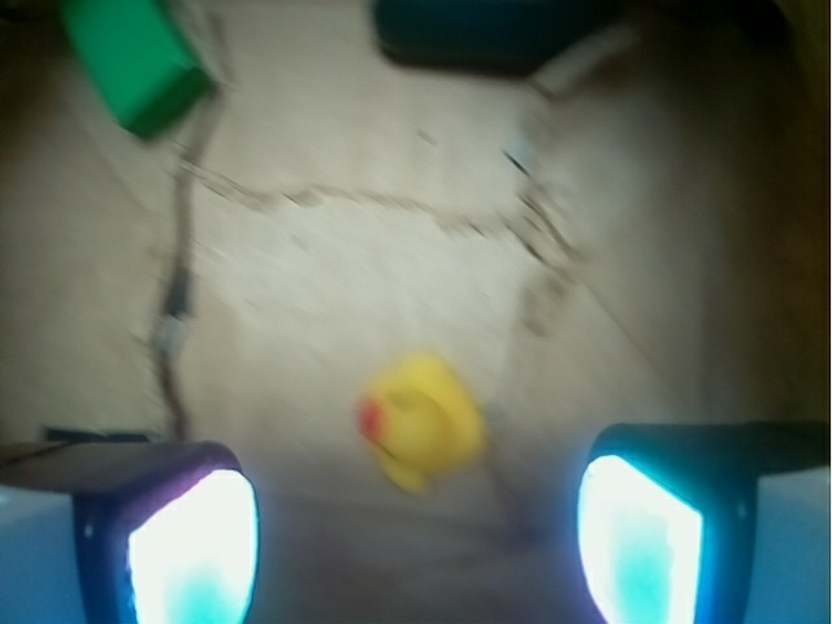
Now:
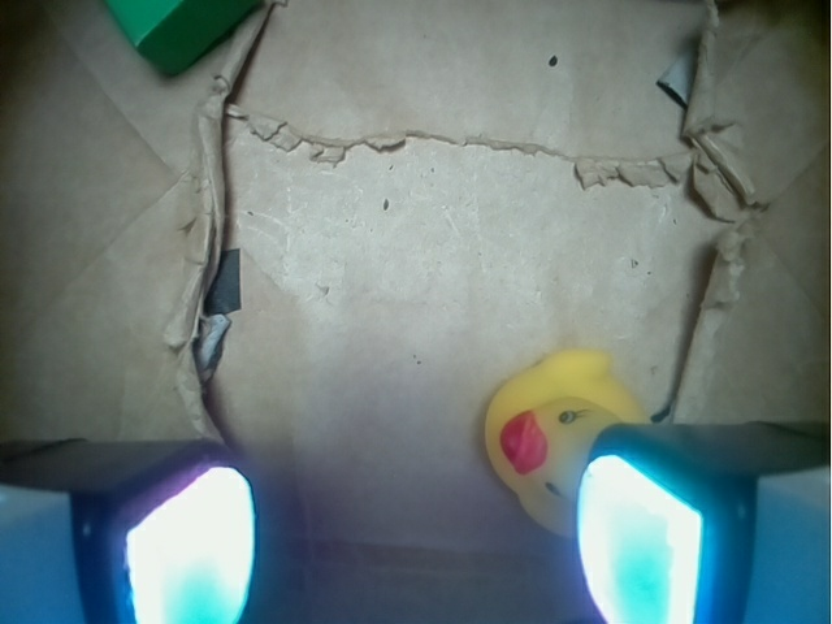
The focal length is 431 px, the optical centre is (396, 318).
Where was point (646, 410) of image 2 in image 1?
[477, 401]
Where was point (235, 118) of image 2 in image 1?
[194, 174]
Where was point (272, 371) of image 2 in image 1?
[213, 362]
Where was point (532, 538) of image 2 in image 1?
[395, 491]
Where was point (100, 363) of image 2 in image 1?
[88, 352]
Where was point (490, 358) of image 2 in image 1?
[371, 358]
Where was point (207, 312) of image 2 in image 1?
[167, 317]
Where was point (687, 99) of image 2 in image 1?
[528, 169]
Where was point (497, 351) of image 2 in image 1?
[376, 353]
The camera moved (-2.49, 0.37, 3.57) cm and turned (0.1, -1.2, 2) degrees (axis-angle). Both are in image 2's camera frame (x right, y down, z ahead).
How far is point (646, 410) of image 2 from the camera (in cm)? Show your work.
In image 1: (477, 401)
Lens distortion: small
With the camera's turn undone = (477, 401) rotated by (-0.1, 1.2, -2) degrees = (489, 399)
Shift in x = 489 - 646 = -157 px
Pixels from centre = 489 - 396 = 93 px
Depth = (focal length · move right - pixels from centre · move ahead) / shift = (431 · (-2.49) - 93 · 3.57) / (-157) = (-1073.19 - 332.01) / (-157) = -1405.2 / (-157) = 9.0 cm
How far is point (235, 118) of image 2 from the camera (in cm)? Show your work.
In image 1: (194, 174)
Lens distortion: small
With the camera's turn undone = (194, 174) rotated by (-0.1, 1.2, -2) degrees = (200, 183)
Shift in y = 183 - 118 = 65 px
Pixels from centre = 183 - 318 = -135 px
Depth = (focal length · move down - pixels from centre · move ahead) / shift = (431 · 0.37 - (-135) · 3.57) / 65 = (159.47 - (-481.95)) / 65 = 641.42 / 65 = 9.9 cm
